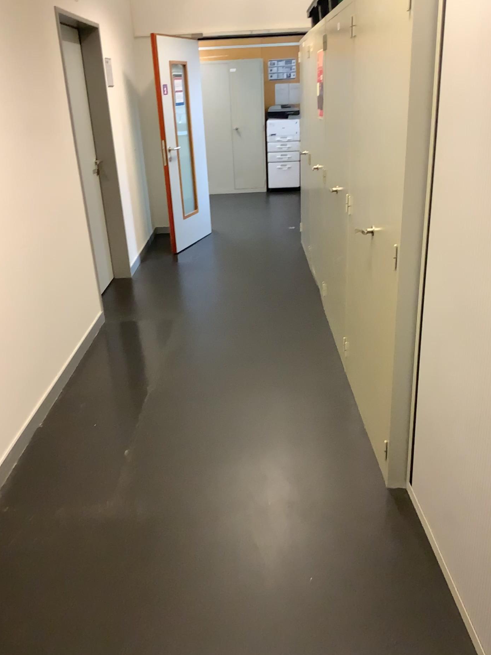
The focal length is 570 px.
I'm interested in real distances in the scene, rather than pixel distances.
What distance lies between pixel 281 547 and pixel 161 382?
1.43m

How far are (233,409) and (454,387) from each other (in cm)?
146

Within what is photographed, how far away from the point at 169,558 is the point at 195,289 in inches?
118

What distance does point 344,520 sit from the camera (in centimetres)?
213

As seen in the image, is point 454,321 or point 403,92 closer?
point 454,321

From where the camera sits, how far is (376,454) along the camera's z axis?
2.46 metres

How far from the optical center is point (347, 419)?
278 cm

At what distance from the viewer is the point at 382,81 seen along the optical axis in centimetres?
203

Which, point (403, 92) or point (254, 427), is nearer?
point (403, 92)

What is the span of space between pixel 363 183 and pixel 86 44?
2.97 metres

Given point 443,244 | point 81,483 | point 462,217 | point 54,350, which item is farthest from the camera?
point 54,350

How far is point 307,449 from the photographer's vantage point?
2569mm

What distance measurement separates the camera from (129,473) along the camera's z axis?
97.2 inches

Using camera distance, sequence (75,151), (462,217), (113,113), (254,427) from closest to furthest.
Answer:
(462,217) → (254,427) → (75,151) → (113,113)

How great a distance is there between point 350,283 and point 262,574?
1.54 metres

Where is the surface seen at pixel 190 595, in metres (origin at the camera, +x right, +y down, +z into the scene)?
(-0.18, 0.87, 1.85)

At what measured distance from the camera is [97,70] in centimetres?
458

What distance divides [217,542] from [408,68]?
1.73 m

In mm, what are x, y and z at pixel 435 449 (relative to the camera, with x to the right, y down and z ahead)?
(621, 397, 1852)

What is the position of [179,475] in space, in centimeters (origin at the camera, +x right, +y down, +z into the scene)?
(-28, 64, 244)

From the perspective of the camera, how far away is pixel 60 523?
219 cm

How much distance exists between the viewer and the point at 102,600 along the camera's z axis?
185 cm

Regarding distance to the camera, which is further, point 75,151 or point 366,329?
point 75,151
